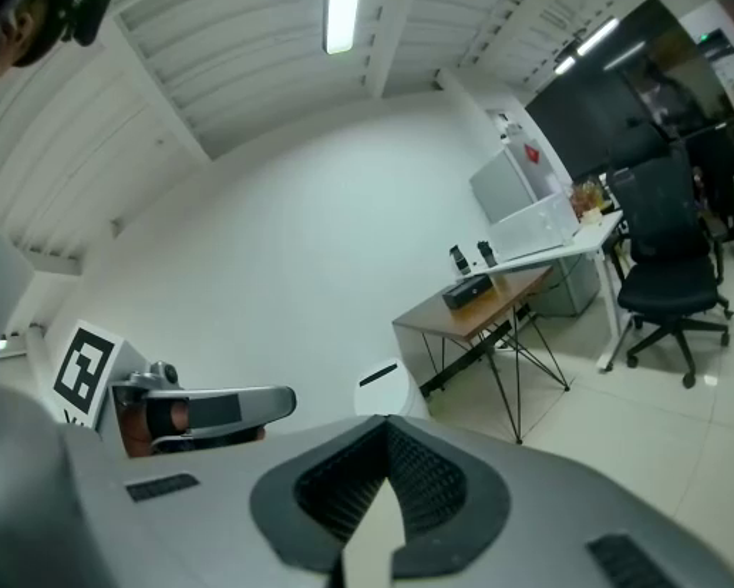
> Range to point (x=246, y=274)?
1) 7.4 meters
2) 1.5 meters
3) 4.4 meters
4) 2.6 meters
2)
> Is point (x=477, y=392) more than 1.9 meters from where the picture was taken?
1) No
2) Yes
1)
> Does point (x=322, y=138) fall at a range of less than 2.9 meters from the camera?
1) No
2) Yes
2)
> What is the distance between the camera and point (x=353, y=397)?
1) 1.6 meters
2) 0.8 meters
1)
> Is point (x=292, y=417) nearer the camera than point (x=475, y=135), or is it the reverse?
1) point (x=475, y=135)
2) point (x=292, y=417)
2)
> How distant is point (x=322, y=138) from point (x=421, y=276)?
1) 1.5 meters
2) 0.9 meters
1)
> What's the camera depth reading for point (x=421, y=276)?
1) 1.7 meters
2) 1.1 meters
1)
